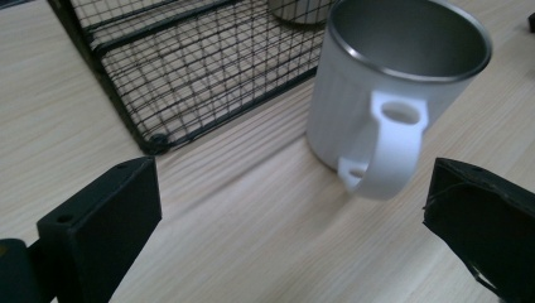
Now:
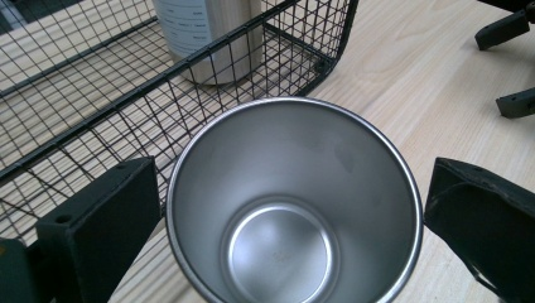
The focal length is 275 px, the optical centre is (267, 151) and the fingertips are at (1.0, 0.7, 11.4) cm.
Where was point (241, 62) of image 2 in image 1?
[324, 8]
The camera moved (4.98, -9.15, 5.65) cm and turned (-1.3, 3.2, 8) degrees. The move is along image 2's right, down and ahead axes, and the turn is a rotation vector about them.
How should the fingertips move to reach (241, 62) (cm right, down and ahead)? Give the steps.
In image 1: (324, 8)
Lens distortion: small
Without the rotation = (324, 8) rotated by (1.3, -3.2, -8) degrees = (288, -4)
Shift in y = -4 - 62 = -66 px
Pixels from centre = -4 - 151 = -155 px
Depth = (focal length * move down - pixels from centre * move ahead) / shift = (275 * (-9.15) - (-155) * 5.65) / (-66) = (-2516.25 - (-875.75)) / (-66) = -1640.5 / (-66) = 24.9 cm
Right of the camera = (x - centre x) * depth / focal length = (241 - 267) * 24.9 / 275 = -2.4 cm
Down from the camera = (y - centre y) * depth / focal length = (62 - 151) * 24.9 / 275 = -8.1 cm
From the fingertips = (right, down, depth) - fingertips = (-2.4, -8.1, 24.9) - (1.0, 0.7, 11.4) = (-3.4, -8.8, 13.5) cm
If I closed now, would that point be between the fingertips? no
